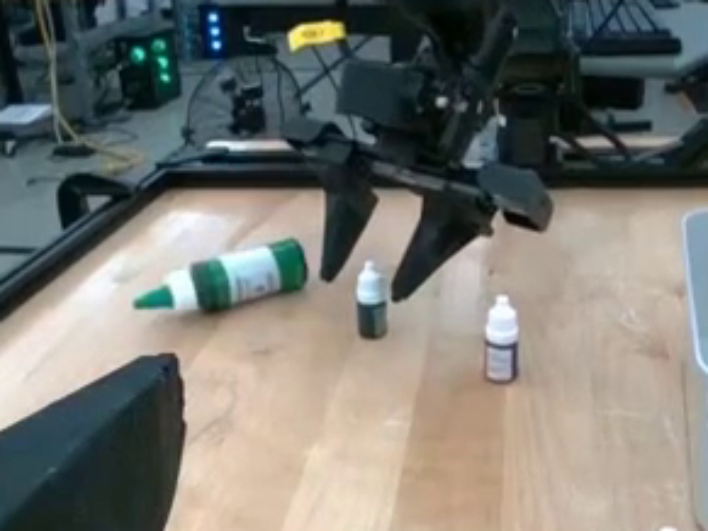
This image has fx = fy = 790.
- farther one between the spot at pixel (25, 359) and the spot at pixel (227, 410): spot at pixel (25, 359)
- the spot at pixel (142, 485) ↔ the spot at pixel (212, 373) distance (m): 0.389
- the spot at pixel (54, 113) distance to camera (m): 4.267
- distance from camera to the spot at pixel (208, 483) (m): 0.383
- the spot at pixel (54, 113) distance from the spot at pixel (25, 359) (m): 4.116
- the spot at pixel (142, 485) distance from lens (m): 0.092
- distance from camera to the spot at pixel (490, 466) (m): 0.379
